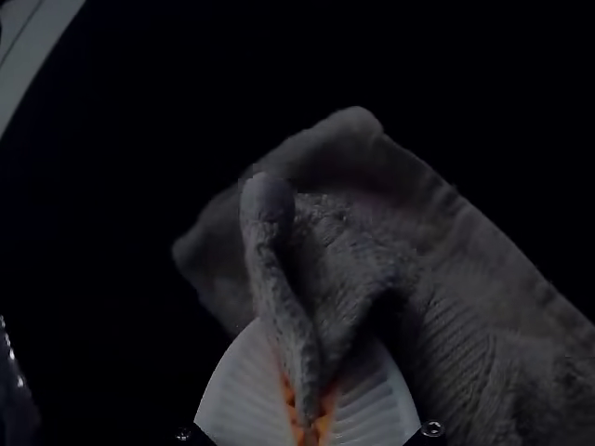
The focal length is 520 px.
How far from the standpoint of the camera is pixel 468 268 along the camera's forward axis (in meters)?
0.167

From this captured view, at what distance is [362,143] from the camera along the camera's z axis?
177 millimetres

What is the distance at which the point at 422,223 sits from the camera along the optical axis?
17.5cm

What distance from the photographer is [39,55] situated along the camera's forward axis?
1.610ft

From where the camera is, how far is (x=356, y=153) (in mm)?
178

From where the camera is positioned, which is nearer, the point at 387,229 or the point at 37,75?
the point at 387,229

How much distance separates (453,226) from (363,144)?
4.2 centimetres

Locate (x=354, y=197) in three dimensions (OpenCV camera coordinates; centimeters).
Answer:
(1.8, -1.3, 18.0)

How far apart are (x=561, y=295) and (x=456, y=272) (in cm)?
4.0

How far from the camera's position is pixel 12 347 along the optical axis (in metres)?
0.334

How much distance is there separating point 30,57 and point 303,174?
1.693 ft

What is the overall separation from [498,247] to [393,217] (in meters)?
0.039

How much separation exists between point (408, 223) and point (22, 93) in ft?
1.627

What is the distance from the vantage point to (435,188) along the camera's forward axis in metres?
0.177

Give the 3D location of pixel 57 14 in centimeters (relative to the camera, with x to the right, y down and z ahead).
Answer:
(-31.0, -27.6, 51.1)

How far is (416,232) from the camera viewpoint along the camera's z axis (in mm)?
175

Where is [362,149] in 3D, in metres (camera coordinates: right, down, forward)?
(0.020, -0.030, 0.177)

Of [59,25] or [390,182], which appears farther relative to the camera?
[59,25]

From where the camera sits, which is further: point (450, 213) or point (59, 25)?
point (59, 25)

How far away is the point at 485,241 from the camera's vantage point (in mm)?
167
